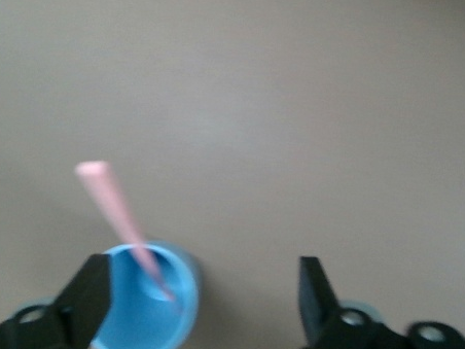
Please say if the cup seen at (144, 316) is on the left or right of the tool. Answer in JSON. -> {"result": "left"}
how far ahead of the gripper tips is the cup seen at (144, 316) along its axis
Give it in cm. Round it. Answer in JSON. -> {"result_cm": 15}
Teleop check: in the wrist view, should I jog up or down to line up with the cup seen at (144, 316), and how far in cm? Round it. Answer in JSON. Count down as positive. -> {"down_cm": 12}
